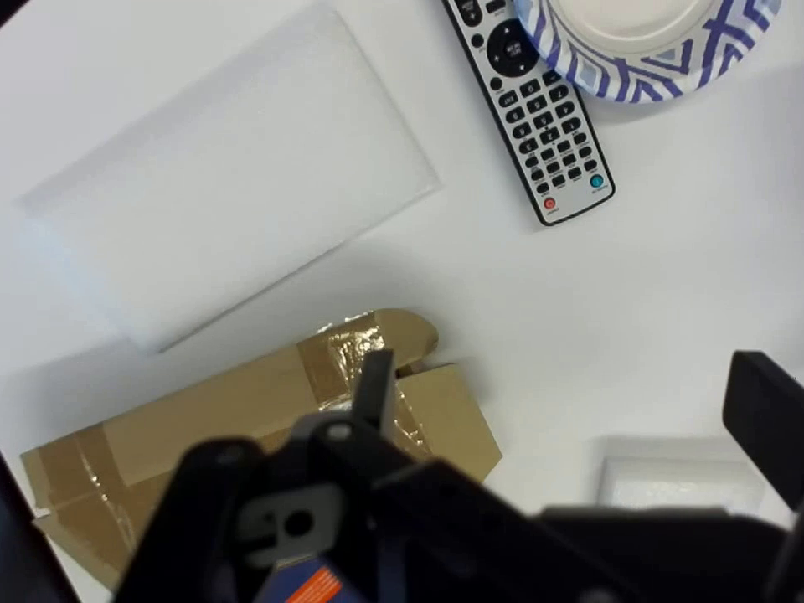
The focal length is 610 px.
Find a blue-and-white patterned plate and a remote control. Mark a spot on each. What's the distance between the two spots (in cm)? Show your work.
Blue-and-white patterned plate: at (641, 51), depth ≈ 35.9 cm
Remote control: at (537, 105), depth ≈ 35.1 cm
Difference across the image ≈ 7.1 cm
Depth difference = 35.9 - 35.1 = 0.8 cm
Distance = √(difference across the image² + depth difference²) = √(7.1² + 0.8²) = 7.1 cm
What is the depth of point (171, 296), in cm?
40.9
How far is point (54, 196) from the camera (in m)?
0.383
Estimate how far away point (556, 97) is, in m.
0.350
